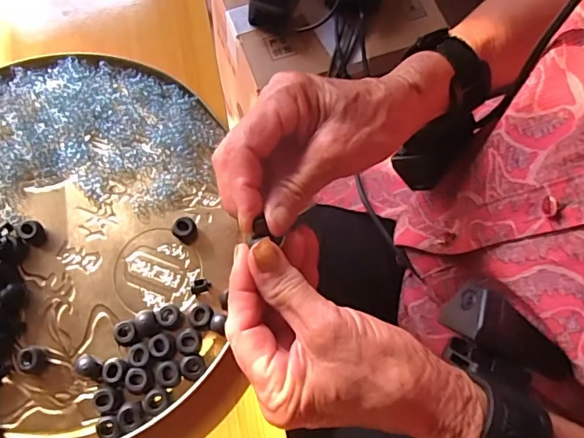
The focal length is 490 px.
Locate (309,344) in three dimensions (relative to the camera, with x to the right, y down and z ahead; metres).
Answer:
(0.007, 0.062, 0.245)

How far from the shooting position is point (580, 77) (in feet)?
0.92

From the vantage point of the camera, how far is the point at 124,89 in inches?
14.84

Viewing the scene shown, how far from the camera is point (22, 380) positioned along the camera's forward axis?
1.025 ft

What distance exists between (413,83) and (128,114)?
213 mm

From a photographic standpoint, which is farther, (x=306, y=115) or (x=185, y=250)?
(x=185, y=250)

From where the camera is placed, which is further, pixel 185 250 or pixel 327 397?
pixel 185 250

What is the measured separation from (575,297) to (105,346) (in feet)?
0.94

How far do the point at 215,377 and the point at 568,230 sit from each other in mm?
223

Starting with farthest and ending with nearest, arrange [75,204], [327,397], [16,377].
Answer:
1. [75,204]
2. [16,377]
3. [327,397]

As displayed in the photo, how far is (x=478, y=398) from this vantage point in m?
0.26

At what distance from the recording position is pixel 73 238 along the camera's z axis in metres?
0.34

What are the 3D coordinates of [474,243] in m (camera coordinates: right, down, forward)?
(0.115, 0.016, 0.331)

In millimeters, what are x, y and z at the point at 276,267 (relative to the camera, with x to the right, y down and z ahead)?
(-10, 26, 261)

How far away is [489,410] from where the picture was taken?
0.26 m

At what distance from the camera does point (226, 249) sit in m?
0.35

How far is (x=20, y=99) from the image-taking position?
36.4 cm

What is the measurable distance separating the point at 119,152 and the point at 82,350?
14.8cm

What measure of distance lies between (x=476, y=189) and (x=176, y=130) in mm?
215

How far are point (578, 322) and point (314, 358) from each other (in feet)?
0.46

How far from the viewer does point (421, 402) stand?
24.1cm

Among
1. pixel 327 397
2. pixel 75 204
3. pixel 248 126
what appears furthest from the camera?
pixel 75 204
